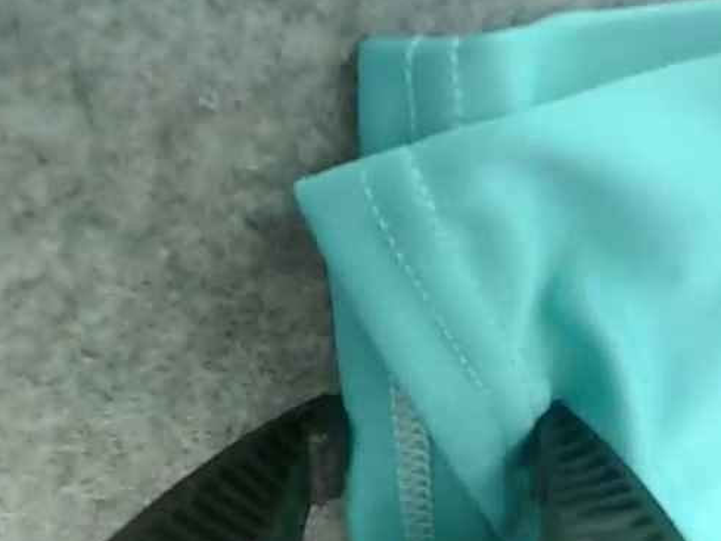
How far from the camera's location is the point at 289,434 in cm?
11.0

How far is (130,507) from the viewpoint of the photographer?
121 millimetres

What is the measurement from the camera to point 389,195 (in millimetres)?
102

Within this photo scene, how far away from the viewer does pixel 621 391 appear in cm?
11.1

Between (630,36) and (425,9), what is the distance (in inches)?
1.21

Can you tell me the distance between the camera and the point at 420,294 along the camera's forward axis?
0.345 feet

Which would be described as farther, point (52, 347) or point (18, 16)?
point (52, 347)

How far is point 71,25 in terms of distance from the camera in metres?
0.086

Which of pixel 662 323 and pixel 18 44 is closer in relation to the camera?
pixel 18 44

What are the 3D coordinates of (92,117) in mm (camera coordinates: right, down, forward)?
(-36, -21, 92)

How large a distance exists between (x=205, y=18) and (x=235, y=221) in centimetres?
2.9

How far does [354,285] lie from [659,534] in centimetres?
5.5

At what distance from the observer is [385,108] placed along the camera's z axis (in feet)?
0.324

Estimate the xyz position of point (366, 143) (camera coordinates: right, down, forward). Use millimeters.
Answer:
(1, -19, 101)

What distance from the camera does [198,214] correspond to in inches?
4.00

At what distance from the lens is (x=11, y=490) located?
4.56 inches

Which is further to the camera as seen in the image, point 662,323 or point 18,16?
point 662,323

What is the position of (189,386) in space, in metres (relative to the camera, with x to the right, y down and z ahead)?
(-0.029, 0.020, 0.113)

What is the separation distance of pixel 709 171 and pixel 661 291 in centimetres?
2.0

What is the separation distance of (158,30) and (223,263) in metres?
0.035

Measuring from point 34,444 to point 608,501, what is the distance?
0.300 ft
